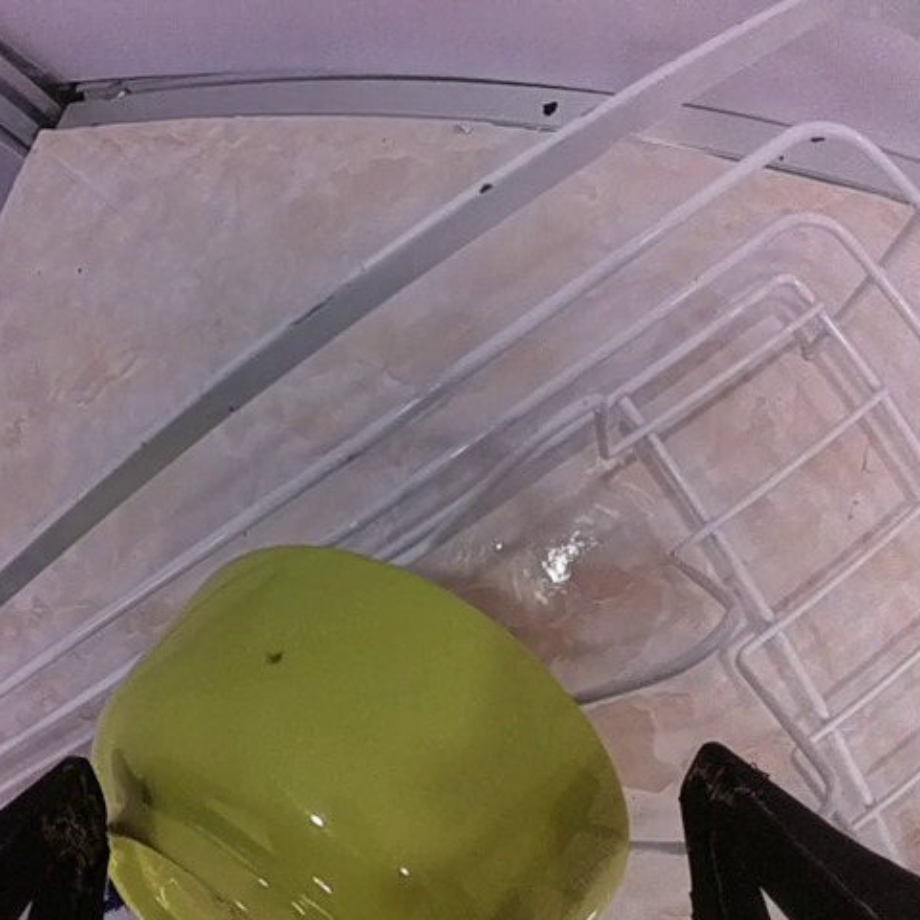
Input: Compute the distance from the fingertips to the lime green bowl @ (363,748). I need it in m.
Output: 0.012 m
